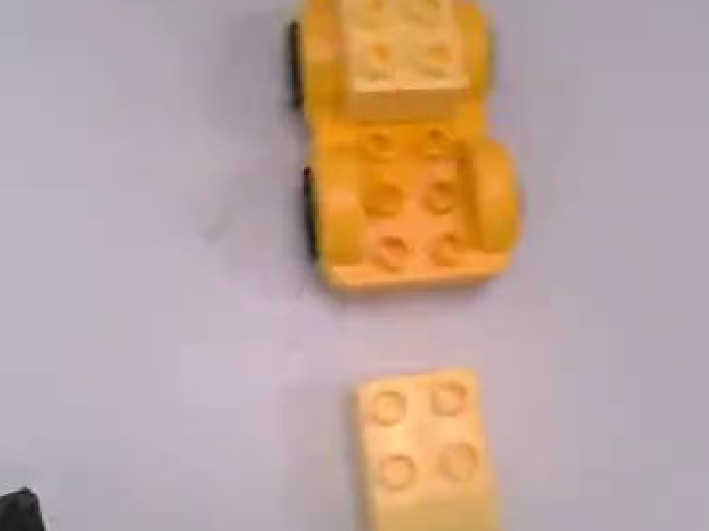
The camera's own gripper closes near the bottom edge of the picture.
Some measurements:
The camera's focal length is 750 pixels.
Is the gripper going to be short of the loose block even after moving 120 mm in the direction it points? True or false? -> false
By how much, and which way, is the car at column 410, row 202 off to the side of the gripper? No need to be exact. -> 1 mm to the left
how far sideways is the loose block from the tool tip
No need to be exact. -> 3 mm to the right
